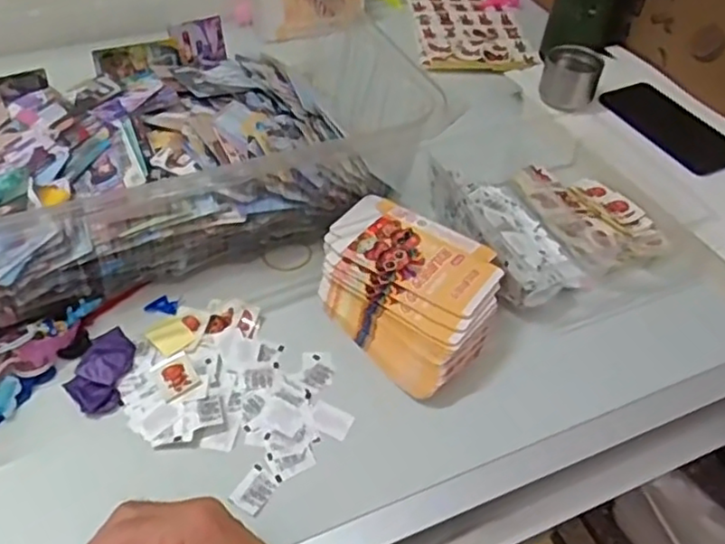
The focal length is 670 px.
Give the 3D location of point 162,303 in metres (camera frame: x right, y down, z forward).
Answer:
(-0.172, 0.026, 0.571)

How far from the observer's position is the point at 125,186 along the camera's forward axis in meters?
0.548

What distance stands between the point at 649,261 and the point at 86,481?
0.531m

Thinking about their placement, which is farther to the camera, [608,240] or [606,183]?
[606,183]

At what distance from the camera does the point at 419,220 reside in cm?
59.1

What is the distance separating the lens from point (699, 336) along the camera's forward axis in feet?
2.051

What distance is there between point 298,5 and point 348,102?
0.250m

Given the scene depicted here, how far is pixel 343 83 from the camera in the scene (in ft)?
2.362

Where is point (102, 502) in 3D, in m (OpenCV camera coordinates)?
(-0.188, 0.166, 0.489)

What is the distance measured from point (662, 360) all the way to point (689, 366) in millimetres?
23

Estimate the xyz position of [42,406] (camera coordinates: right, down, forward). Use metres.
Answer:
(-0.239, 0.100, 0.500)

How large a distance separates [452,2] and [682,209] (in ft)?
1.844

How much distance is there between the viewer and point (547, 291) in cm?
58.5

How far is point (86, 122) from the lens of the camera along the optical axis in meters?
0.605

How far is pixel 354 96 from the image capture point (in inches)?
27.69

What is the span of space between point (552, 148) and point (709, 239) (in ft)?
0.688

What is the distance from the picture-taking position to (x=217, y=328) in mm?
556

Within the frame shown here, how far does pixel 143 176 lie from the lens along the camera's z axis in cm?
55.4

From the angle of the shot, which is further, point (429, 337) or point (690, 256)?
point (690, 256)

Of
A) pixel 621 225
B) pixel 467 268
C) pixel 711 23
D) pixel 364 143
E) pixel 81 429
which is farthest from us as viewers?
pixel 711 23

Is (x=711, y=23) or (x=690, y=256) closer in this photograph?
(x=690, y=256)

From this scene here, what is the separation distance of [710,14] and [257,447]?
70.8cm

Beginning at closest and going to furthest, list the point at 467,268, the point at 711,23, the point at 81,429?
the point at 81,429 → the point at 467,268 → the point at 711,23
